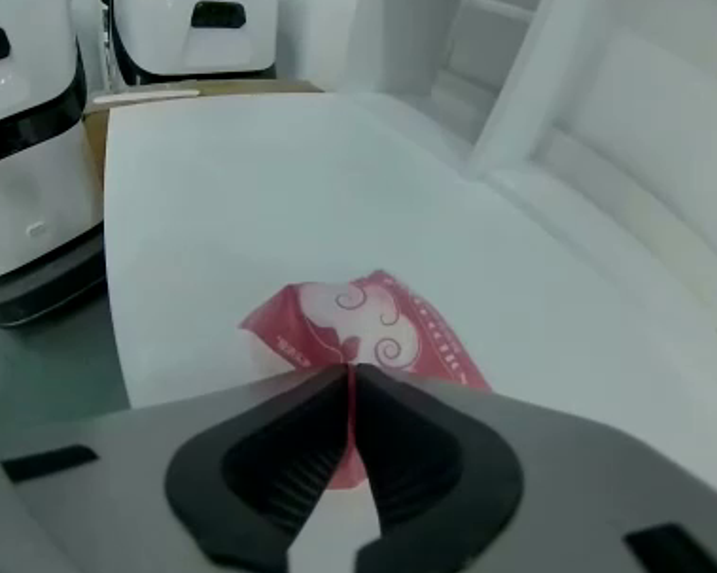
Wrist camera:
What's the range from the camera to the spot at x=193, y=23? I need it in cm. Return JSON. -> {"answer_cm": 50.6}
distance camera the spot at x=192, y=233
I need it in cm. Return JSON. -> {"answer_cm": 17.4}
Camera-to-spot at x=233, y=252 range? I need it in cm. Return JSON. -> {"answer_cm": 17.5}
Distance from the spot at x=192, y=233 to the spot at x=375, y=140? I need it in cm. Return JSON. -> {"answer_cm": 25.3}
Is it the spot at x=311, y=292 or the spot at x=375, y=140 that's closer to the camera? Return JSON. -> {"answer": "spot at x=311, y=292"}
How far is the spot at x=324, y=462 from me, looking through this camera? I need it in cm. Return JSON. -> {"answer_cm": 9.6}
